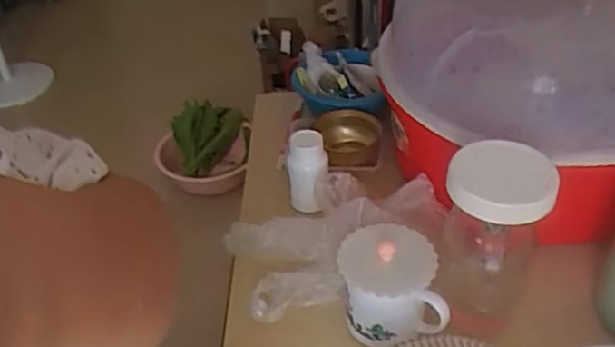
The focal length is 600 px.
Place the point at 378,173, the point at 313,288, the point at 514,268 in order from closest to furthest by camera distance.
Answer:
1. the point at 514,268
2. the point at 313,288
3. the point at 378,173

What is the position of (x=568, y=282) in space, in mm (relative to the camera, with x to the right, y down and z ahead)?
(299, 124, 684)

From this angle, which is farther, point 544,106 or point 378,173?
point 378,173

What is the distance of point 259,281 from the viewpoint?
0.66 meters

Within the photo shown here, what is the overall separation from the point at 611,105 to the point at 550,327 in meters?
0.27

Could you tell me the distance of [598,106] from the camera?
1.913ft

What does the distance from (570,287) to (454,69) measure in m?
0.29

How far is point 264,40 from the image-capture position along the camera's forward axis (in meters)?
2.53

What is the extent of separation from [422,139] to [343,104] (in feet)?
0.68

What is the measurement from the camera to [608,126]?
58.5cm

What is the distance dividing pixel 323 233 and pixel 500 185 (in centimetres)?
18.7

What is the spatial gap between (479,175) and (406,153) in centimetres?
25.3

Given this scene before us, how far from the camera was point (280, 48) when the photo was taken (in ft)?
8.09

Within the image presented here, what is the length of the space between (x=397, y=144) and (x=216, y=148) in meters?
1.47

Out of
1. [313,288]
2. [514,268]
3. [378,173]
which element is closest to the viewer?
[514,268]

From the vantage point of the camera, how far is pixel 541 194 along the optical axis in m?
0.51

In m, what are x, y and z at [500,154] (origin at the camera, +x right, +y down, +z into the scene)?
(0.179, -0.017, 0.554)

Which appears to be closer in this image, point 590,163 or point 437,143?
point 590,163

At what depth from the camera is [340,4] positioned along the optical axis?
9.377ft

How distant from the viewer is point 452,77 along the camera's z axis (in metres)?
0.63

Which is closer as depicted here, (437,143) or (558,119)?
(558,119)

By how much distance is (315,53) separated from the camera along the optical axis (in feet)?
3.15

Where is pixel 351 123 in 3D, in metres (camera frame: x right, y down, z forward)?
(0.063, -0.072, 0.853)
